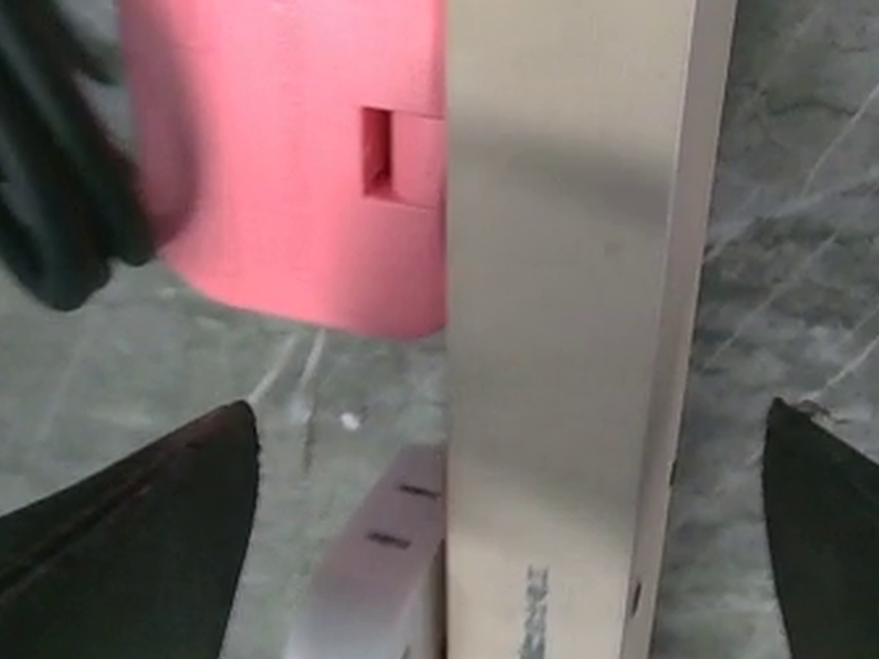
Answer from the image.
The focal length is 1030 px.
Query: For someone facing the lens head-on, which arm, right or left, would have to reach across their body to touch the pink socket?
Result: left
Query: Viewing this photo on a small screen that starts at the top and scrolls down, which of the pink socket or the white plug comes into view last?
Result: the white plug
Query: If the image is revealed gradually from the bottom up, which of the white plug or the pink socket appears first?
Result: the white plug
